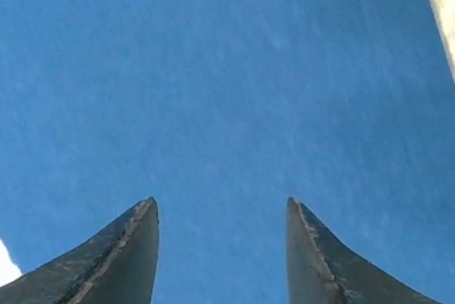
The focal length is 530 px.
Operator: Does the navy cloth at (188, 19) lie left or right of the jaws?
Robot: left
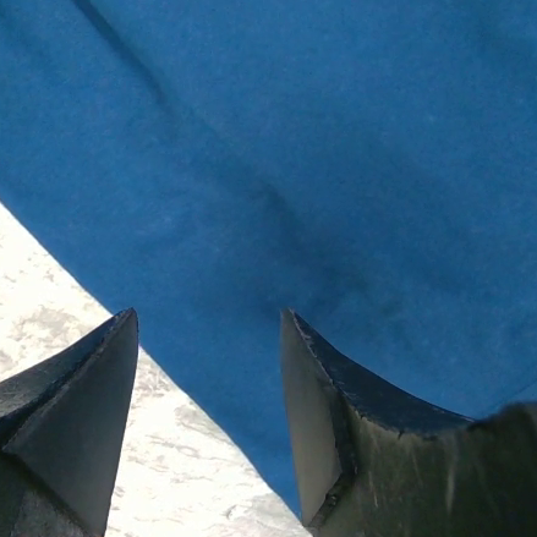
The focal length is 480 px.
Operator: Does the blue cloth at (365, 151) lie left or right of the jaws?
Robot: right
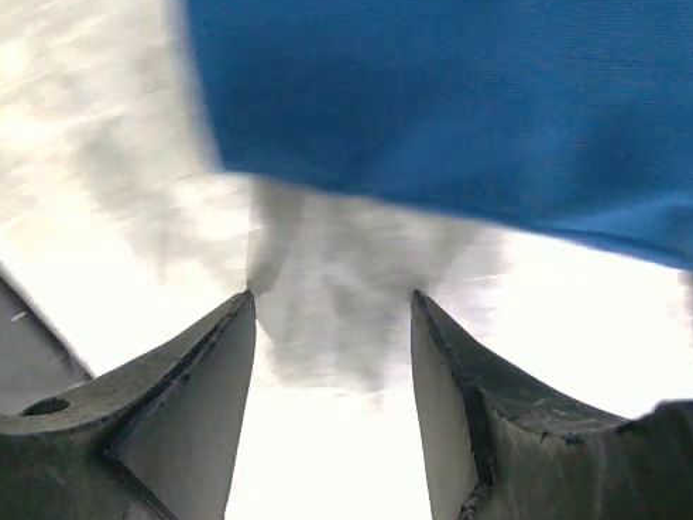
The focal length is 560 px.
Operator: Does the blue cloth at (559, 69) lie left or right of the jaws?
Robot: right
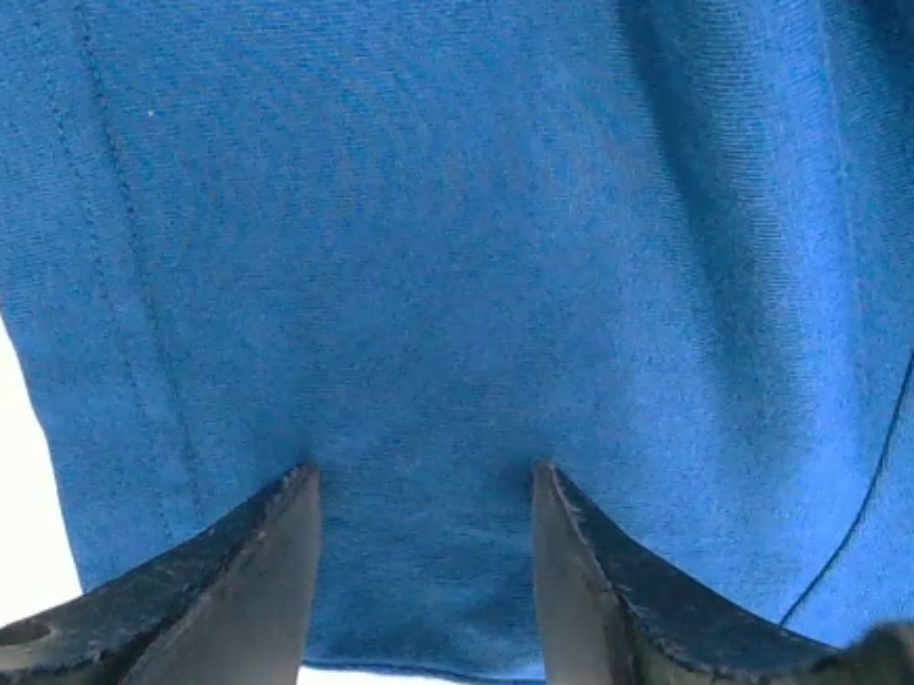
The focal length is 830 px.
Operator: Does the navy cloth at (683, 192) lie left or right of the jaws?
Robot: right
